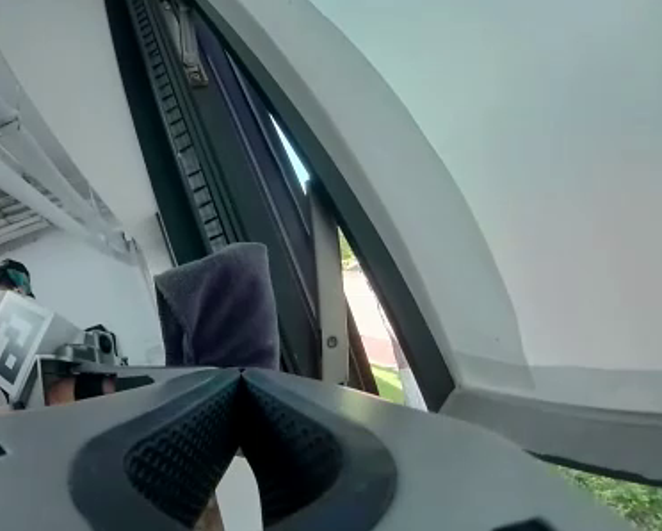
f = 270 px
<question>The spot at pixel (390, 13) is how far from the camera in m?</question>
<answer>0.159 m.</answer>
<question>Determine whether the spot at pixel (351, 107) is located at a distance greater than 0.4 m from the camera. (Y/N)</question>
<answer>N.</answer>
<question>I'd like the distance from the camera to the spot at pixel (182, 187). Give it in m.</question>
<answer>0.207 m.</answer>
<question>Which is more close to camera, the spot at pixel (31, 214) or the spot at pixel (6, 196)?</question>
<answer>The spot at pixel (6, 196).</answer>
<question>ok so the spot at pixel (285, 332) and the spot at pixel (40, 330), which one is further away from the camera in this shot</question>
<answer>The spot at pixel (285, 332).</answer>
<question>How long would a straight line from the spot at pixel (40, 330) to the spot at pixel (285, 332) be in m?</question>
<answer>0.192 m.</answer>
